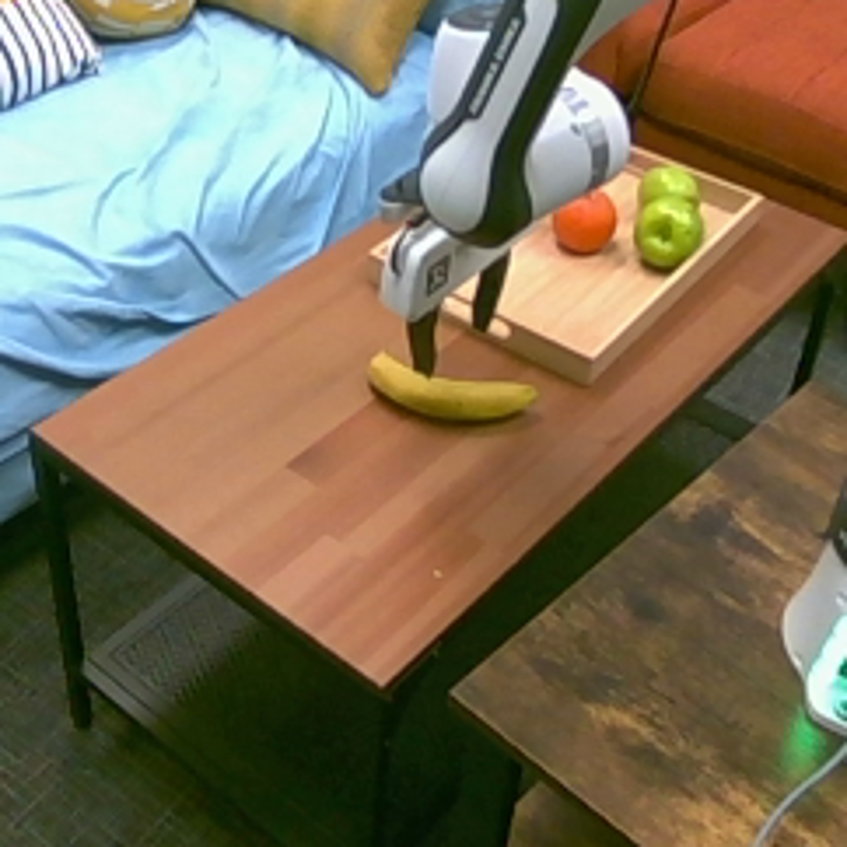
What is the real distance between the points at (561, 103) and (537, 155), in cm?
6.1
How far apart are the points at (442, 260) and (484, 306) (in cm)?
14.3
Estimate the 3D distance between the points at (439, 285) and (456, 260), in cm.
2.7
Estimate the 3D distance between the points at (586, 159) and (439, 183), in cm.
11.8
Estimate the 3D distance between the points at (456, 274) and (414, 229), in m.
0.09
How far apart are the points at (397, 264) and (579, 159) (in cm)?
18.7
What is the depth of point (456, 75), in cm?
110.0
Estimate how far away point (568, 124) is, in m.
1.05
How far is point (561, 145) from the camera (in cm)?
103.8
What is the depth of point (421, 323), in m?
1.24
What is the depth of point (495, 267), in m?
1.29
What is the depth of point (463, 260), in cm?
121.5
